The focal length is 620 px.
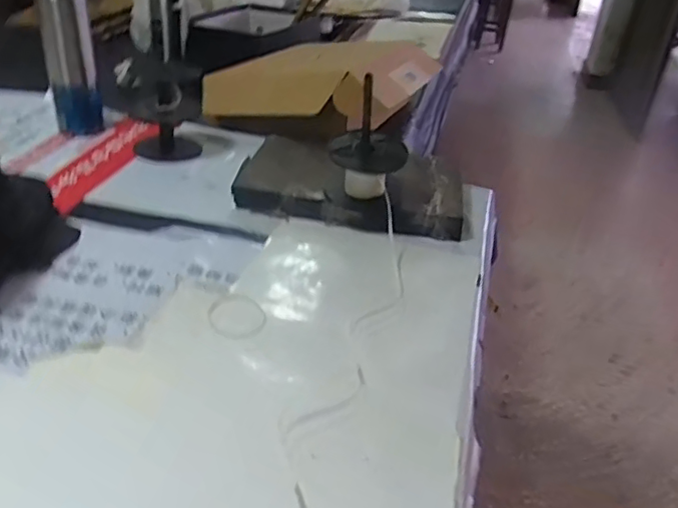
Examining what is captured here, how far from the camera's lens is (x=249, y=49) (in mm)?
1309

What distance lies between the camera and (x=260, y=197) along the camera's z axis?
2.635ft

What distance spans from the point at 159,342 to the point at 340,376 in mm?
167

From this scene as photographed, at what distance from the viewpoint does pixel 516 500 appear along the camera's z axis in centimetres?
147.3

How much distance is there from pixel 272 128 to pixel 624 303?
1.690m

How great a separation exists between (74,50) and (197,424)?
2.067 ft

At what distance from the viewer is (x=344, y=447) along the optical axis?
1.612 ft

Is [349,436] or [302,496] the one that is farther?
[349,436]

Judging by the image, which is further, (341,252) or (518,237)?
(518,237)

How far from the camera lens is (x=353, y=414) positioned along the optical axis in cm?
52.4

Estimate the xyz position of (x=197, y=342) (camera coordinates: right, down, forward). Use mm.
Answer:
(-130, 81, 578)

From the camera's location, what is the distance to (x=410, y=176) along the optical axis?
0.858 metres

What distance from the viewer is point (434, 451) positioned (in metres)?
0.499

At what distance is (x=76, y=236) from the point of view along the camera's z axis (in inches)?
28.00

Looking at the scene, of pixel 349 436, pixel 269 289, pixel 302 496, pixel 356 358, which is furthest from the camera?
pixel 269 289

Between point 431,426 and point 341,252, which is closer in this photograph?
point 431,426

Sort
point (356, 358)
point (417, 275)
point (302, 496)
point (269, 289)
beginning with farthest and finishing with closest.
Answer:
point (417, 275)
point (269, 289)
point (356, 358)
point (302, 496)

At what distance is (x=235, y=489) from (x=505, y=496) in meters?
1.200

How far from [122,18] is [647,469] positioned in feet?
5.647

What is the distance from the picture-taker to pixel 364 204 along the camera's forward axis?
79.9 centimetres

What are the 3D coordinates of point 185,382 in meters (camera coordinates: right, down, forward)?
(-0.129, 0.108, 0.531)

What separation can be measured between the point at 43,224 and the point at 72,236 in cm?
3.4

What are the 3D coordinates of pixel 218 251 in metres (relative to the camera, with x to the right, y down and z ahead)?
(-0.137, -0.003, 0.709)
